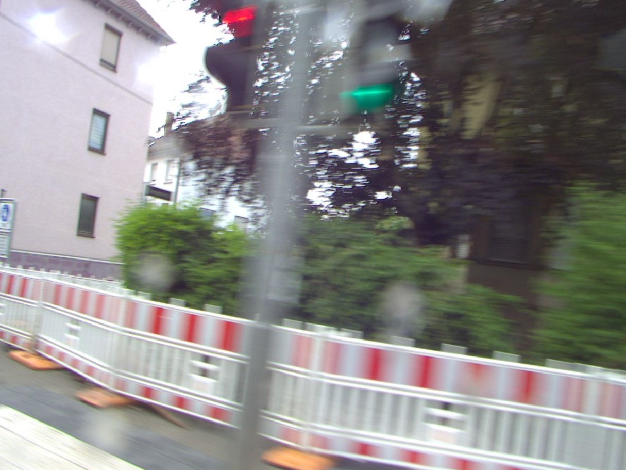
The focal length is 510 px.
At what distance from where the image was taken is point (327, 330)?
621 cm

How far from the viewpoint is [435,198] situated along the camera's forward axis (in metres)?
7.93

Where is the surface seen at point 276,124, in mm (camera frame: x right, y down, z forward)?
(-186, -536, 2638)

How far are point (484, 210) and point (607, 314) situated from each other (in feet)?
7.08

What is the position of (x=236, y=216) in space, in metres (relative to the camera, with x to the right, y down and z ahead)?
(-5.45, -1.23, 36.05)

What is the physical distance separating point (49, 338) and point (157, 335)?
2.41 meters

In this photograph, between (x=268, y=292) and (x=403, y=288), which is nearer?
(x=268, y=292)

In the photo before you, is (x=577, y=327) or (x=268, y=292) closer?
(x=268, y=292)

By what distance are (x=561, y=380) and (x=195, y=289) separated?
18.1 feet

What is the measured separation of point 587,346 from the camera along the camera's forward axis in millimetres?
4696

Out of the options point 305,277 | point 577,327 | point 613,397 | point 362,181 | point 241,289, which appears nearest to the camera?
point 613,397

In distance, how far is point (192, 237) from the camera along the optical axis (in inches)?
319

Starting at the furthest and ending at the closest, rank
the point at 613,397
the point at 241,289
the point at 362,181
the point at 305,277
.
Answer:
1. the point at 362,181
2. the point at 241,289
3. the point at 305,277
4. the point at 613,397

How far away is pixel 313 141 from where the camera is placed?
2500mm

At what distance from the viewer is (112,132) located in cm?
2047

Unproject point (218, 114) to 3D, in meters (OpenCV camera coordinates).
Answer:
(-0.49, -0.60, 2.68)

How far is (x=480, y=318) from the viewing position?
5139mm

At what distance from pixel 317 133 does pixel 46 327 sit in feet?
17.3

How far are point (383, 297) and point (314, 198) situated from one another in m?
6.27

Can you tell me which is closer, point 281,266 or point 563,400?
point 281,266

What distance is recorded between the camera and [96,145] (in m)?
20.1

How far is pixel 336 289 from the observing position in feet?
19.9

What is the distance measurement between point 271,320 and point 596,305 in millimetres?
3519
